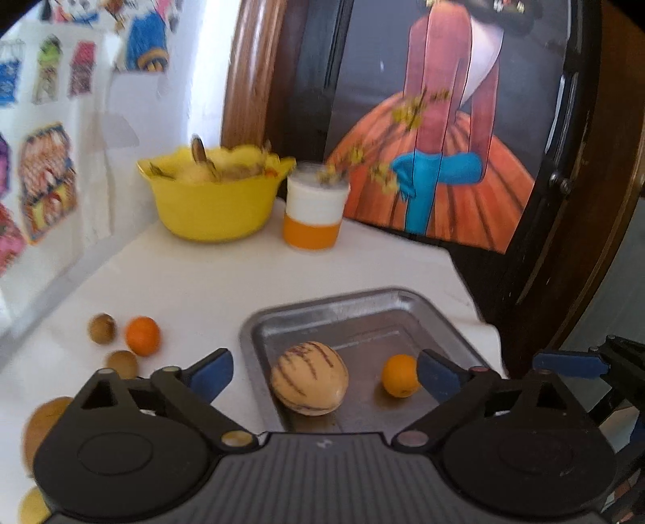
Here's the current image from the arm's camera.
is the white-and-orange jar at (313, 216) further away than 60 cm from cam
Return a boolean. false
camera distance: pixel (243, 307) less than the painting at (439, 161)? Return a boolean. true
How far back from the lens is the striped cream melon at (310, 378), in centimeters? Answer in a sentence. The striped cream melon at (310, 378) has a depth from the camera of 17.9 cm.
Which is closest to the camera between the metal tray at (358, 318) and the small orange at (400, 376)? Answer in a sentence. Of the two, the metal tray at (358, 318) and the small orange at (400, 376), the one nearest the camera is the small orange.
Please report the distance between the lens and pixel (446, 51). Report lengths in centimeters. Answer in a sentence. From where the picture was taken, pixel (446, 51) is about 50.3 cm away.
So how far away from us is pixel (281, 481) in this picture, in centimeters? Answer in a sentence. Relative to the camera, pixel (281, 481) sits at a depth of 4.5 cm.
